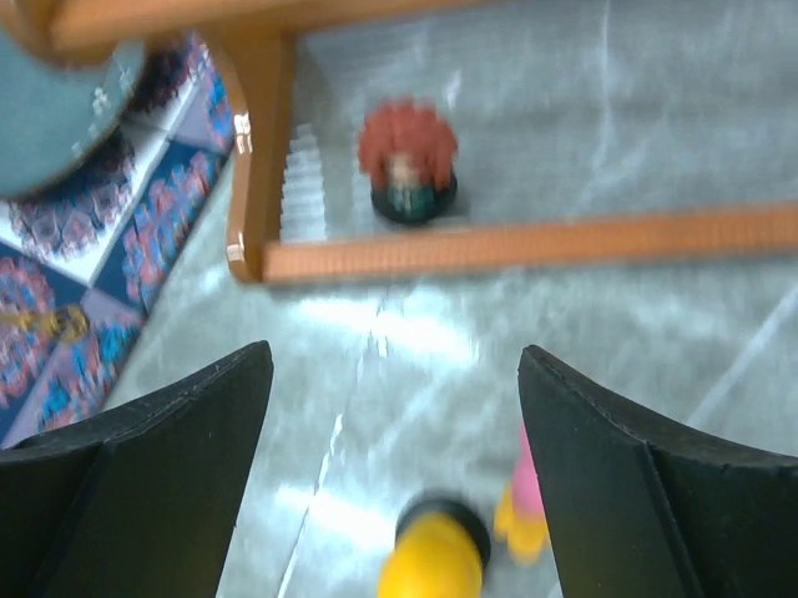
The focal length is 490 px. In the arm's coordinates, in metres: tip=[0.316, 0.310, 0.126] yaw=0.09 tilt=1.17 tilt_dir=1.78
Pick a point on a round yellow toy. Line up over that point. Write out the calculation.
Round yellow toy: pixel (439, 560)
Where the gripper would land: (456, 390)
Error right in the picture ~ 0.001 m
Error up in the picture ~ -0.069 m
Picture right, in the arm's axes = (cos(yaw), sin(yaw)) = (cos(0.09), sin(0.09)) = (0.996, 0.090)
Picture up, in the arm's axes = (-sin(yaw), cos(yaw)) = (-0.090, 0.996)
Move = error right * picture right + error up * picture up = 0.001 * (0.996, 0.090) + (-0.069) * (-0.090, 0.996) = (0.007, -0.069) m
Goal = tip + move = (0.316, 0.310) + (0.007, -0.069) = (0.323, 0.241) m
Length of the move = sqrt(0.007**2 + (-0.069)**2) = 0.069 m
Lined up to begin with (within 0.02 m)? 0.069 >= 0.02, so no
